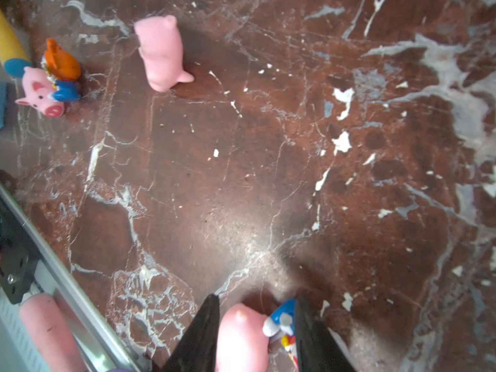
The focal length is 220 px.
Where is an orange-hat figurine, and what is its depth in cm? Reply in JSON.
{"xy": [62, 63], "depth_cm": 20.2}
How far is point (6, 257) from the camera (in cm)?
25.8
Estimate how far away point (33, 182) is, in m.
0.258
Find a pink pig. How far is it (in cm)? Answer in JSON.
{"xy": [156, 30], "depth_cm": 13.3}
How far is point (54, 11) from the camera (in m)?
0.247
